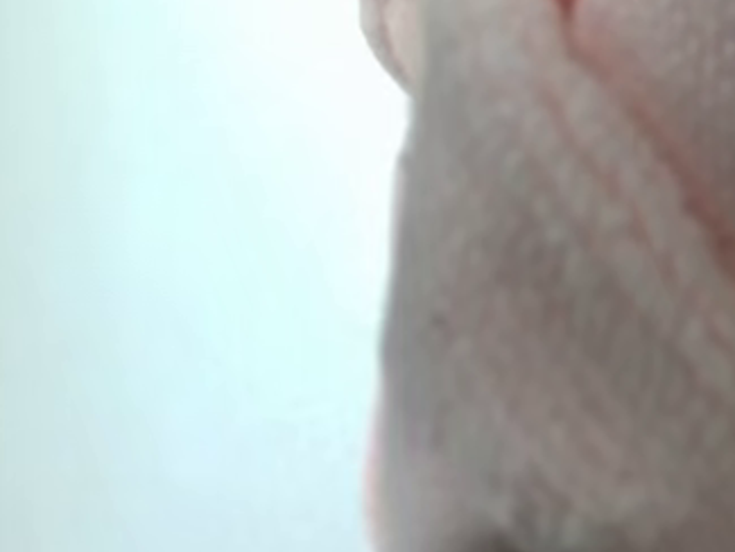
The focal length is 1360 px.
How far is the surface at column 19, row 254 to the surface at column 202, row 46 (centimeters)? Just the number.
16.7
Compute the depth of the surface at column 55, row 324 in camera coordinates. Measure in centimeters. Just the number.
39.2
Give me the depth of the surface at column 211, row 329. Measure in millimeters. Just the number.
285
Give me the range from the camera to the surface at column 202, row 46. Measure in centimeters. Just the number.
27.3
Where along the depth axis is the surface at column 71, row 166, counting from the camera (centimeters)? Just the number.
36.3
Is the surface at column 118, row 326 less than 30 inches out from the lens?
yep
